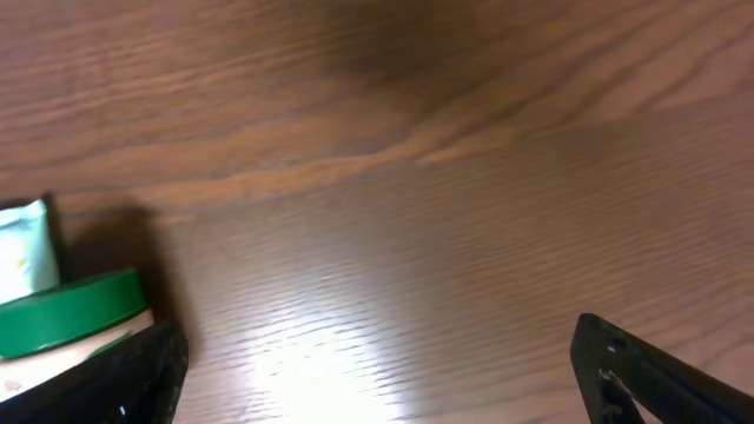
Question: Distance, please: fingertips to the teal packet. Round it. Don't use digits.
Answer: Twenty-three centimetres

